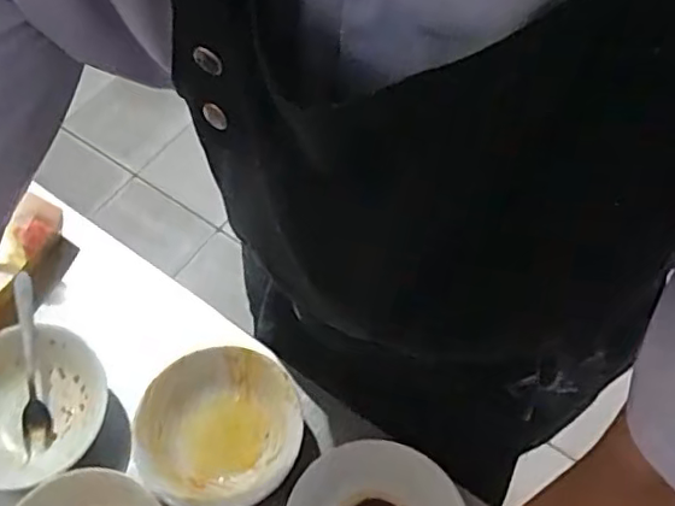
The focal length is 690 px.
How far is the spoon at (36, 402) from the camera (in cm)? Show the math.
Opposite edges: (16, 274), (42, 451)
True size parallel to the image plane ~ 17.7 cm
Size in pixels = sqrt((42 - 16)**2 + (451 - 274)**2) = 179 px
Distance = focal length * true size / size in pixels = 690 * 17.7 / 179 = 68.2 cm
